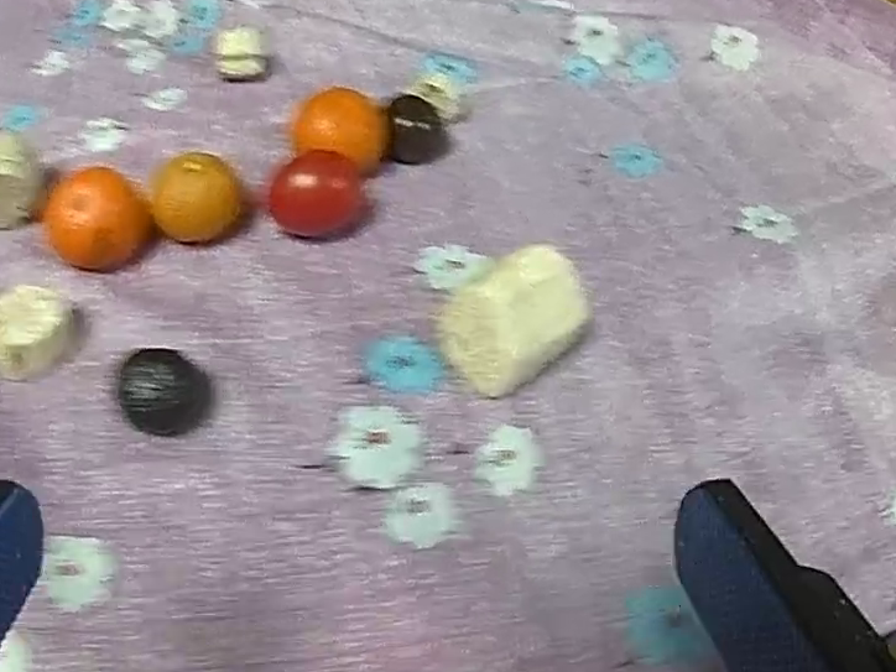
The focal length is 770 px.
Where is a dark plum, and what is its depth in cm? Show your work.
Location: (162, 392)
Edges: (113, 392), (213, 392)
Apparent size = 213 - 113 = 100 px
Physical size: about 2.6 cm
Distance = focal length * physical size / apparent size = 770 * 2.6 / 100 = 20.0 cm
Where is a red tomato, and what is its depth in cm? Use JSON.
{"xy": [313, 192], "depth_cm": 23.6}
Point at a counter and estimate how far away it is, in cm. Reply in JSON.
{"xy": [796, 225], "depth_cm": 23.3}
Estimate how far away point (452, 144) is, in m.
0.283
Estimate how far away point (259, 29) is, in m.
0.346
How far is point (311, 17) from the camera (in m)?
0.345
